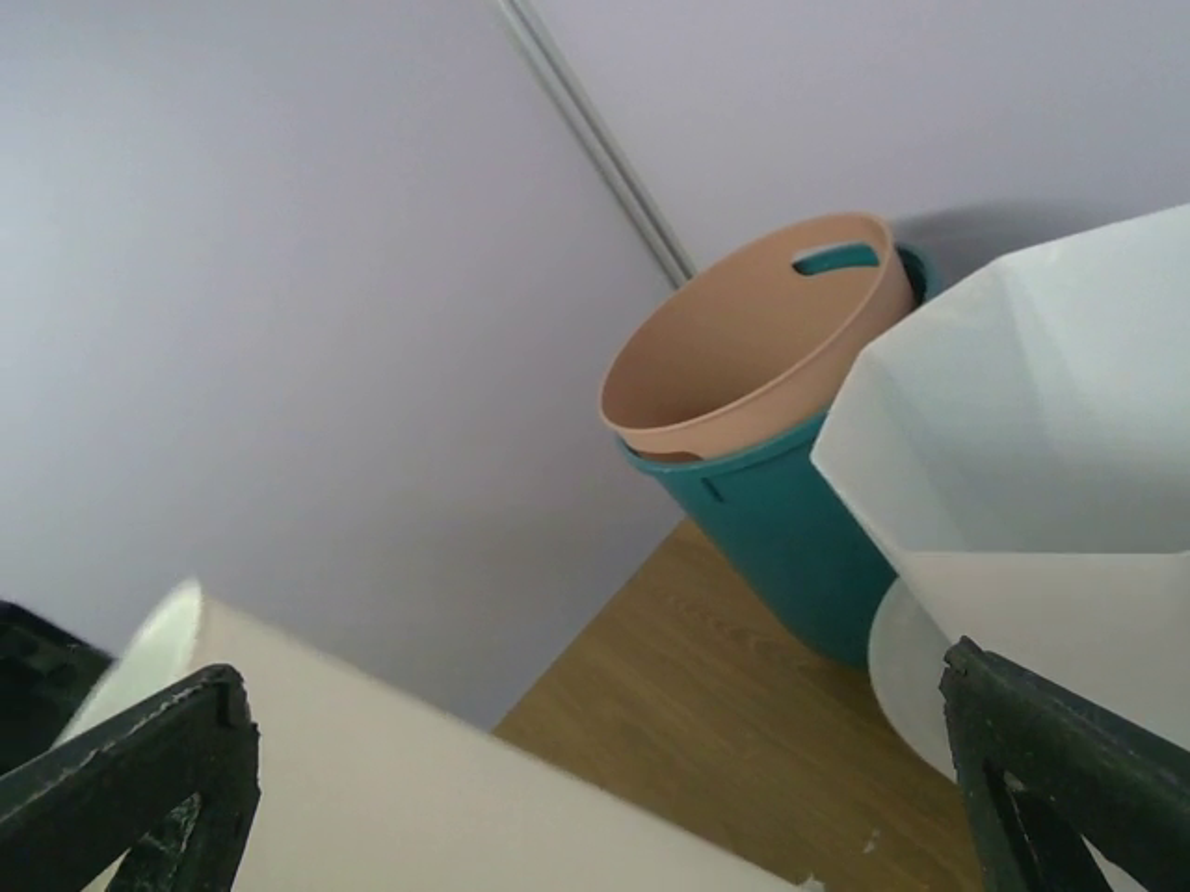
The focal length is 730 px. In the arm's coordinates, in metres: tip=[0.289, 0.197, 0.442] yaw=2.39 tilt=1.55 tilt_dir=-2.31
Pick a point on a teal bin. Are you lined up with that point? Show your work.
Teal bin: pixel (781, 504)
Where the gripper would land, going straight down: below the picture
Offset right in the picture ≈ 0.005 m
Offset up in the picture ≈ 0.311 m
Picture right, in the arm's axes = (cos(yaw), sin(yaw)) = (cos(2.39), sin(2.39)) = (-0.731, 0.683)
Picture up, in the arm's axes = (-sin(yaw), cos(yaw)) = (-0.683, -0.731)
Move = offset right * picture right + offset up * picture up = 0.005 * (-0.731, 0.683) + 0.311 * (-0.683, -0.731) = (-0.216, -0.224) m
New position = tip + move = (0.289, 0.197) + (-0.216, -0.224) = (0.073, -0.027) m
Distance to move = sqrt((-0.216)^2 + (-0.224)^2) = 0.311 m
Lined up (within 0.02 m)? 0.311 >= 0.02, so no
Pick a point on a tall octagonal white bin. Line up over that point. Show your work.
Tall octagonal white bin: pixel (1042, 428)
Where the gripper would land, going straight down: below the picture
Offset right in the picture ≈ 0.157 m
Offset up in the picture ≈ 0.308 m
Picture right, in the arm's axes = (cos(yaw), sin(yaw)) = (cos(2.39), sin(2.39)) = (-0.731, 0.683)
Picture up, in the arm's axes = (-sin(yaw), cos(yaw)) = (-0.683, -0.731)
Move = offset right * picture right + offset up * picture up = 0.157 * (-0.731, 0.683) + 0.308 * (-0.683, -0.731) = (-0.325, -0.118) m
New position = tip + move = (0.289, 0.197) + (-0.325, -0.118) = (-0.036, 0.079) m
Distance to move = sqrt((-0.325)^2 + (-0.118)^2) = 0.346 m
Lined up before the move (within 0.02 m)? 0.346 >= 0.02, so no
